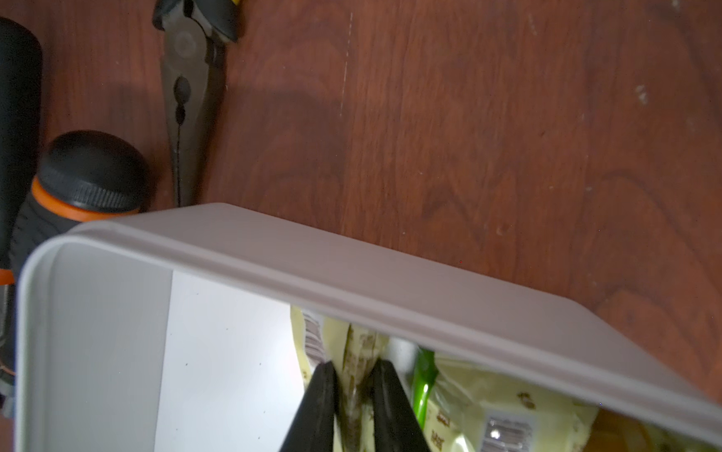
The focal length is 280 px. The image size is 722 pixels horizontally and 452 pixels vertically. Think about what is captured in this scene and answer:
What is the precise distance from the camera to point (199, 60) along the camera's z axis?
0.107 meters

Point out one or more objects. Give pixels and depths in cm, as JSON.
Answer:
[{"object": "yellow packet", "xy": [356, 365], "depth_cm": 8.8}]

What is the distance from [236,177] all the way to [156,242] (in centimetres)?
5.4

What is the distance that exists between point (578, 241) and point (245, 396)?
0.518 feet

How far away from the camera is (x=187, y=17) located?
104 mm

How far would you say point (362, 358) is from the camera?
0.291 feet

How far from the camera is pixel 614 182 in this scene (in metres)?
0.103

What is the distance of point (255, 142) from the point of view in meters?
0.116

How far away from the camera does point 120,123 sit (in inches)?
4.79

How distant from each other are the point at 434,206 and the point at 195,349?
0.127m

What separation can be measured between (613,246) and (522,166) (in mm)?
44

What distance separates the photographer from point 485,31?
101mm

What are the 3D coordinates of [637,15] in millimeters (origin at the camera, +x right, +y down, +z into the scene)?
(94, -66, 95)

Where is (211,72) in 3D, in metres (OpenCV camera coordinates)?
(-0.059, -0.056, 0.109)

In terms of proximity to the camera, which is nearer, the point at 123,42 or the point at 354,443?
the point at 354,443

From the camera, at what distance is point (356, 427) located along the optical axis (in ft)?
0.281

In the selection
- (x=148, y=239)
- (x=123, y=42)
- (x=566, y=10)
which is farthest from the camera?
(x=123, y=42)

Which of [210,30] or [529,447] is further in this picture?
[210,30]
